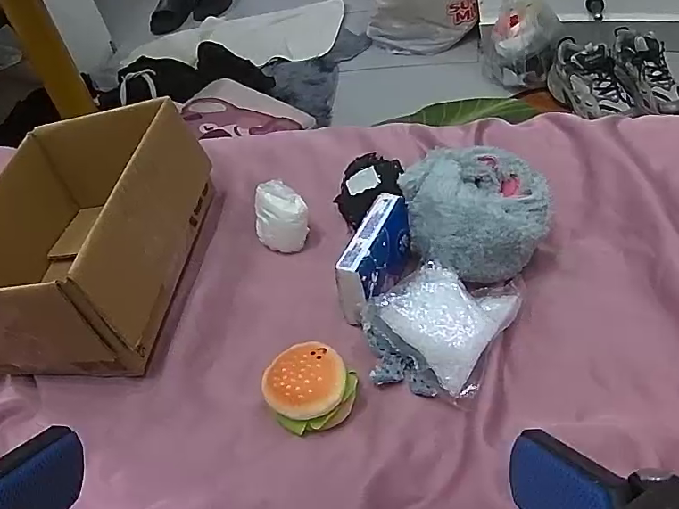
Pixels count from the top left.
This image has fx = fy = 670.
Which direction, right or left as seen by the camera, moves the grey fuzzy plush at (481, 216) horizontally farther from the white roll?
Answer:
right
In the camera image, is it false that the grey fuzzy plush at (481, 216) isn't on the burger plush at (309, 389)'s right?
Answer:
yes
